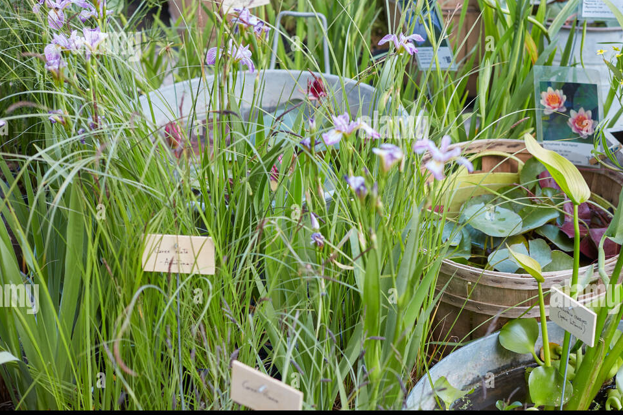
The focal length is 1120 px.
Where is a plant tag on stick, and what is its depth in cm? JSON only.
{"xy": [179, 254], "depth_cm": 163.0}
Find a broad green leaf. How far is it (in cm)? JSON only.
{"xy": [561, 171], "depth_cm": 171.0}
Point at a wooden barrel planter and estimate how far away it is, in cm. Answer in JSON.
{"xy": [510, 289], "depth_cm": 187.9}
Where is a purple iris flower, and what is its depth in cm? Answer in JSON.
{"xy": [441, 156], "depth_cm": 146.3}
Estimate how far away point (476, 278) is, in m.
1.89
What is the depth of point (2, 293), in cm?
162.9
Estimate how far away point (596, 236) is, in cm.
206.9
